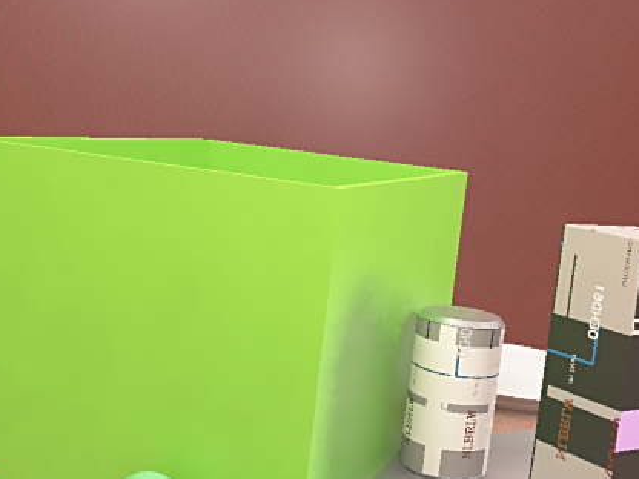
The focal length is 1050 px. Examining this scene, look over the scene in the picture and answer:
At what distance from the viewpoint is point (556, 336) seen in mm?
618

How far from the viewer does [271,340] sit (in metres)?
0.610

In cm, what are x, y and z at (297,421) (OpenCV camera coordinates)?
(-1.3, 10.5, 60.9)

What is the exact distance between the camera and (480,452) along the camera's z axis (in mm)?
782

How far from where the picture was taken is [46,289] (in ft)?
2.155

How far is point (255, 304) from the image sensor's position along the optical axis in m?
0.612

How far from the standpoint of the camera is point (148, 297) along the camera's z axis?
634 millimetres

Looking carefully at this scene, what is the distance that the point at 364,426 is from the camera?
722mm

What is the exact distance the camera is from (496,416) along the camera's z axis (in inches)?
38.62

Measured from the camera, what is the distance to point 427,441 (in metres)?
0.777
